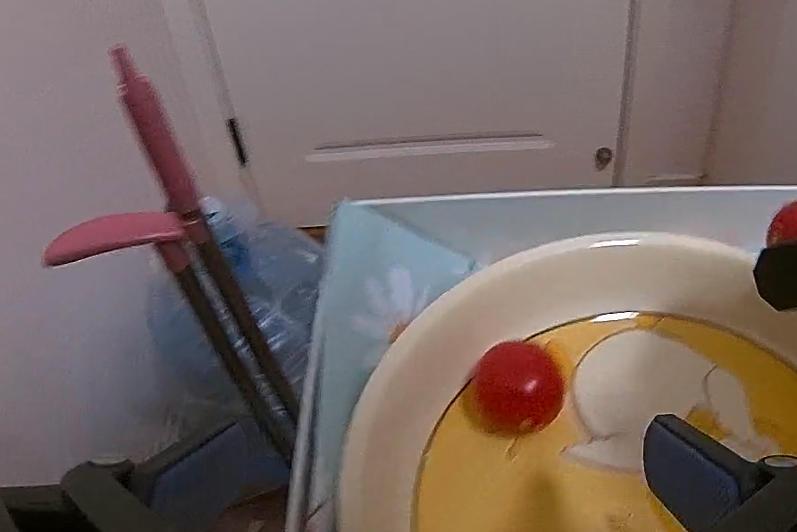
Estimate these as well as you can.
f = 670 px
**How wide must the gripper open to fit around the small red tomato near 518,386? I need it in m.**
Roughly 0.032 m.

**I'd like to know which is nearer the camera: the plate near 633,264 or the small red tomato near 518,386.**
The small red tomato.

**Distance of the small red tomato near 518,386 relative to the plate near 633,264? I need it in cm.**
Roughly 7.4 cm.

